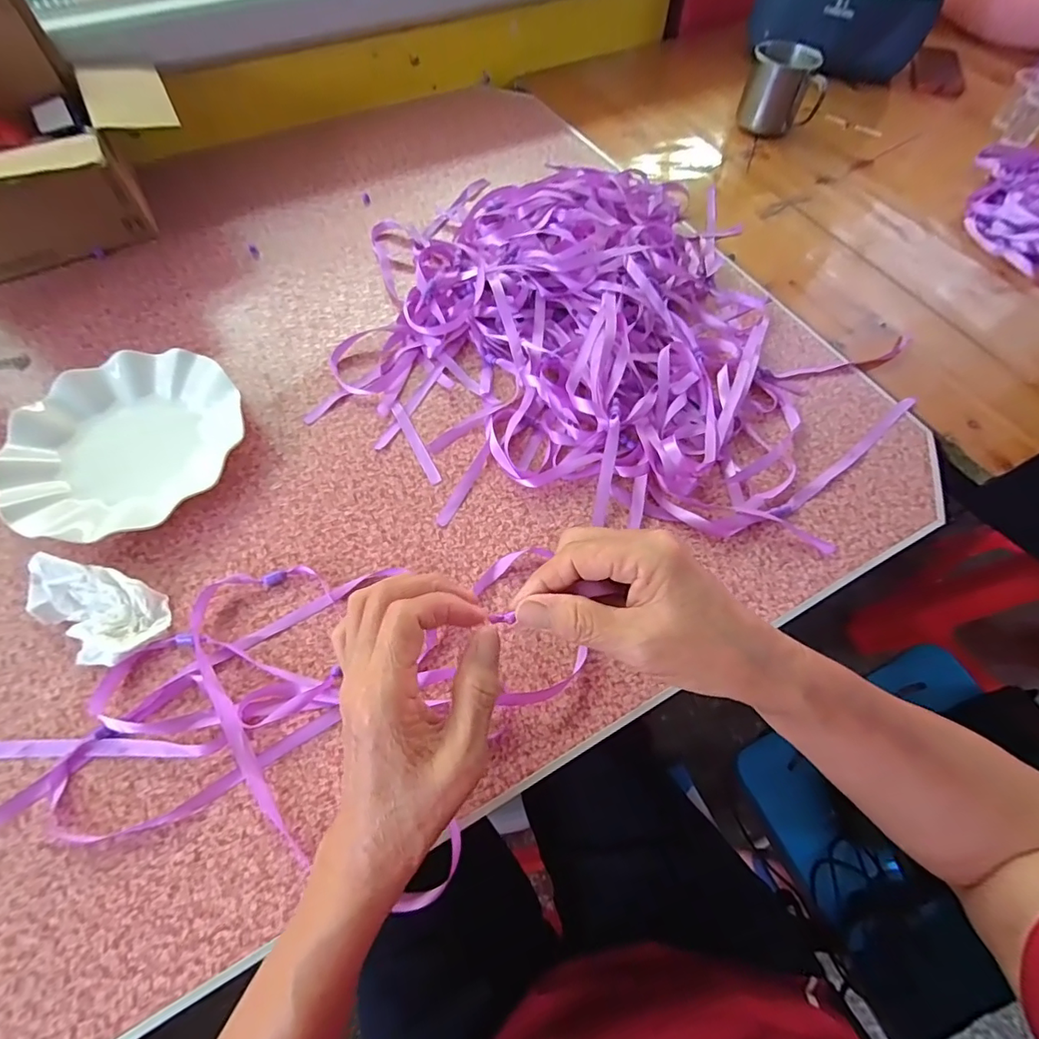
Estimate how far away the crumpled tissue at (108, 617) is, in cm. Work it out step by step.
Opposite edges: (26, 593), (170, 627)
Physical span ≈ 10.4 cm
Apparent span = √((170 − 26)² + (627 − 593)²) = 148 px
Focal length ≈ 500 px
Depth = focal length × physical span ÷ apparent span = 500 × 10.4 ÷ 148 = 35.1 cm
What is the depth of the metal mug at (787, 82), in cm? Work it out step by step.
Opposite edges: (779, 39), (779, 137)
Physical span ≈ 13.4 cm
Apparent span = 137 − 39 = 98 px
Depth = focal length × physical span ÷ apparent span = 500 × 13.4 ÷ 98 = 68.4 cm
